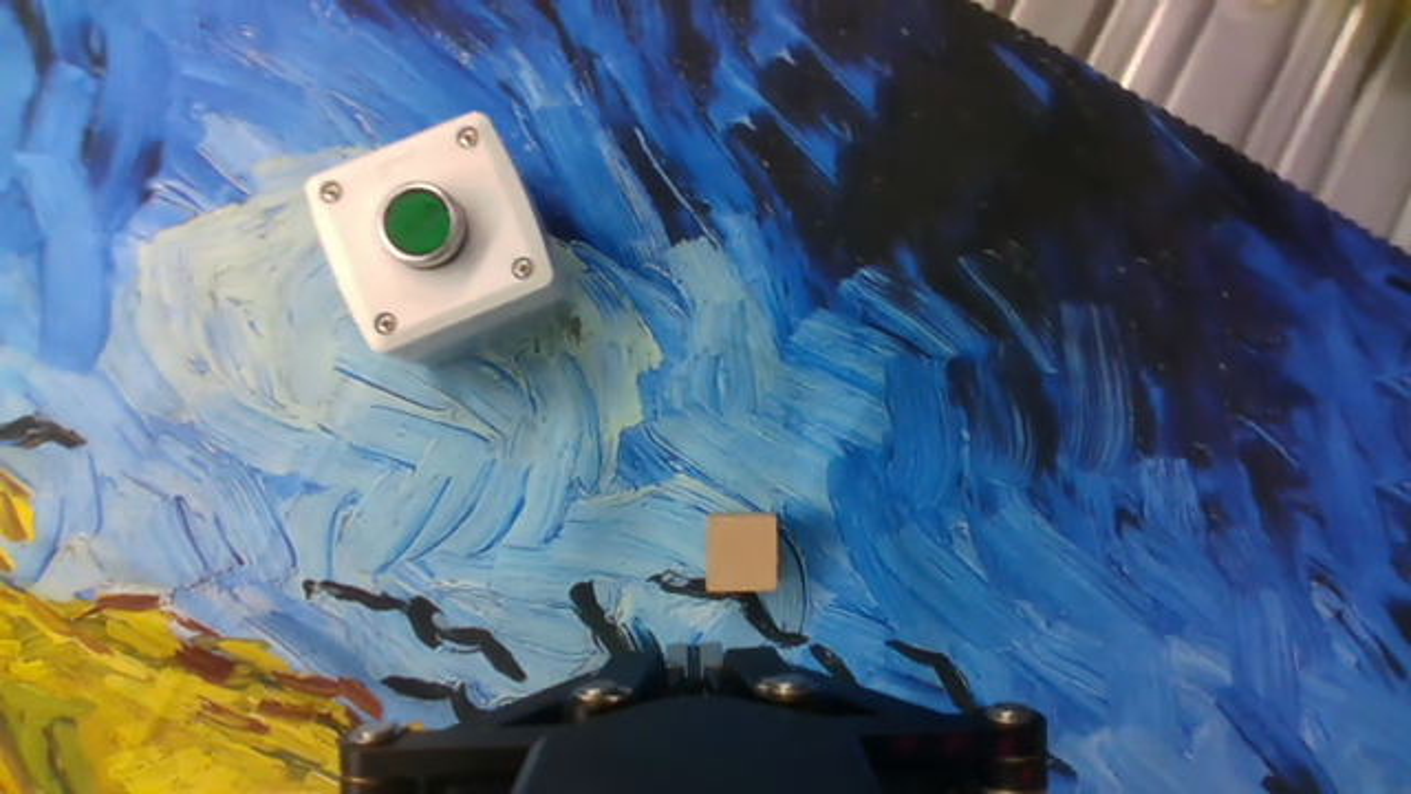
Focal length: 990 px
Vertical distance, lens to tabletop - 425 mm.
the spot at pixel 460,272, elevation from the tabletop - 72 mm.
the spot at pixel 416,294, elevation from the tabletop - 72 mm.
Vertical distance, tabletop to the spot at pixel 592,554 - 0 mm.
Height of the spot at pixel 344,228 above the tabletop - 72 mm.
